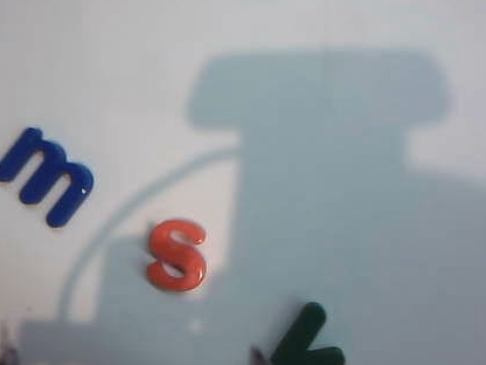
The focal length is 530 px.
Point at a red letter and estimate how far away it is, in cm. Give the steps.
Location: (179, 254)
Edges: (176, 220), (176, 290)
Apparent span = 290 − 220 = 70 px
True span ≈ 2.3 cm
Distance = focal length × true span / apparent span = 530 × 2.3 / 70 = 17.4 cm
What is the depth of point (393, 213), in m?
0.171
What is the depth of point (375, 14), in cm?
17.9
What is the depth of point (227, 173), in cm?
18.2
